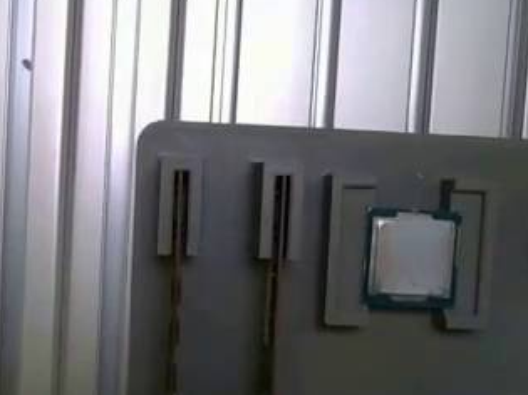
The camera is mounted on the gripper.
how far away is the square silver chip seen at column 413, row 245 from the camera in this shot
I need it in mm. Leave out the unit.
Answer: 247
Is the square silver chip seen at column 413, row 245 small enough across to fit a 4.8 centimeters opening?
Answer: Yes.
